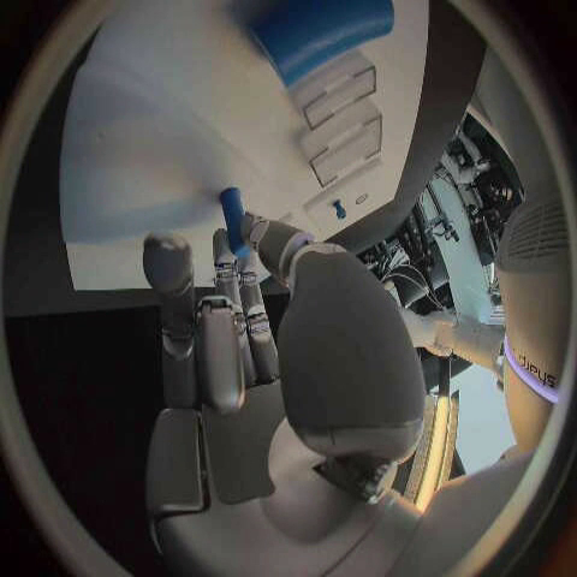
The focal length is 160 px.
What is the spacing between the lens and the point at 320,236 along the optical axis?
310mm

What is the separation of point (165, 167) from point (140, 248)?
0.086 m

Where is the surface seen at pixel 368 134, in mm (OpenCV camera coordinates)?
(69, -101, 101)

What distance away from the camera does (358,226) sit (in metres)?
0.359

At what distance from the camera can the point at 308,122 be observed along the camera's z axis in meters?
0.087

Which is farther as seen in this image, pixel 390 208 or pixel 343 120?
pixel 390 208

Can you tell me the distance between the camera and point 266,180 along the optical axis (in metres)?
0.138

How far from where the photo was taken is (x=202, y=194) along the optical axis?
0.382ft

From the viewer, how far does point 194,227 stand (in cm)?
14.5

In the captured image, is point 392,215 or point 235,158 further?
point 392,215

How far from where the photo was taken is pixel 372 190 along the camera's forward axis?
0.709 ft

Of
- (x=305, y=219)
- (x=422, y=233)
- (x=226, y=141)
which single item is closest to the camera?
(x=226, y=141)

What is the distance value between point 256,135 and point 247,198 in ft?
0.195

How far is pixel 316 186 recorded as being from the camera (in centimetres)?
17.3

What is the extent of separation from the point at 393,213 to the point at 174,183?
47.8 cm

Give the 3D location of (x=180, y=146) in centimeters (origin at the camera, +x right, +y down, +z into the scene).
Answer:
(-6.5, -7.1, 7.4)

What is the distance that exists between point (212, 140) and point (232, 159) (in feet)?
0.072

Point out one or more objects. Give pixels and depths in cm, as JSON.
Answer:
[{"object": "board", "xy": [156, 158], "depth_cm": 7.1}, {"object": "small blue peg", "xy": [231, 216], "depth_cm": 11.4}]
